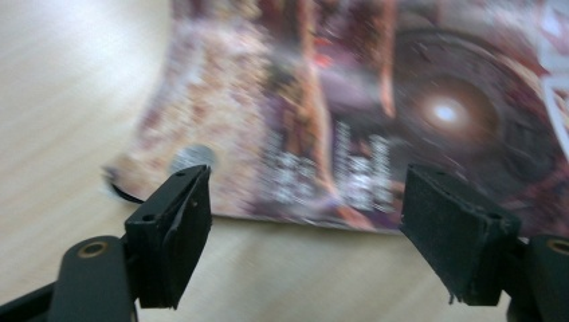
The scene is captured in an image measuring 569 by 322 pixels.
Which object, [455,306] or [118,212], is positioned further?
[118,212]

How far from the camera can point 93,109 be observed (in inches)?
6.99

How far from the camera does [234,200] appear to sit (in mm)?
143

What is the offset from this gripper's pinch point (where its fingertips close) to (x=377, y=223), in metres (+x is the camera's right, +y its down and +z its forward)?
(0.032, 0.021, 0.018)

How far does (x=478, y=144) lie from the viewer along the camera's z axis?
0.460 feet

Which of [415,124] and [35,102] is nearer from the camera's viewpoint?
[415,124]

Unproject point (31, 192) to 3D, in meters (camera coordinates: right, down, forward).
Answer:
(-0.133, 0.016, 0.152)

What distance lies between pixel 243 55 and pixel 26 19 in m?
0.184

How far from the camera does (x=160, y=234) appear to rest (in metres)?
0.065

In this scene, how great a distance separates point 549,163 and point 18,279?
0.248 metres

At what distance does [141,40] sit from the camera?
0.677 ft

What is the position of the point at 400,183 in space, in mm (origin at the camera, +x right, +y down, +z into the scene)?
(55, 10, 137)

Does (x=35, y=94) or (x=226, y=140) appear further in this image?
(x=35, y=94)

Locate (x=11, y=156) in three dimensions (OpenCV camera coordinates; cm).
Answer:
(-15.5, -0.3, 16.4)

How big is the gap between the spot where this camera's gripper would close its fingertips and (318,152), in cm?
4.1

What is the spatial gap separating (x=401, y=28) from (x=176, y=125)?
0.151 m

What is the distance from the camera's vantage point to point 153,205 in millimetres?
71

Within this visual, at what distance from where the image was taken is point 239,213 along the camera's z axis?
0.139m

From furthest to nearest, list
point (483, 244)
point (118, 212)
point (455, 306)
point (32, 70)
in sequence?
point (32, 70) > point (118, 212) > point (455, 306) > point (483, 244)

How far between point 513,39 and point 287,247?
180mm

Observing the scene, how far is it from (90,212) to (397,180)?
0.152 m

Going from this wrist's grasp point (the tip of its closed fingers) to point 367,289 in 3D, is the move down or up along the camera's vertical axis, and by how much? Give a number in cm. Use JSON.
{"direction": "down", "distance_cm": 4.5}

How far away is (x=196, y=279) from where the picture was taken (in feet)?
0.414

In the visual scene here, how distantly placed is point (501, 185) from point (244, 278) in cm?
12.1

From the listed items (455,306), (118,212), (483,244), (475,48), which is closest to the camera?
(483,244)

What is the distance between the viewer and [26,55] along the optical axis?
8.12 inches

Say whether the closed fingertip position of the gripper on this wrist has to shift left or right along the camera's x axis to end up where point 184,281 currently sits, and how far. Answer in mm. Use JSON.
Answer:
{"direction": "left", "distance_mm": 36}
